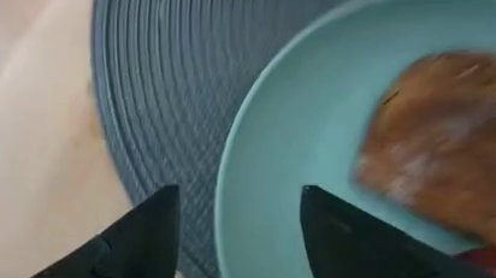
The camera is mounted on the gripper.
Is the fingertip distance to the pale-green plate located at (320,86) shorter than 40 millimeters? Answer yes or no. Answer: no
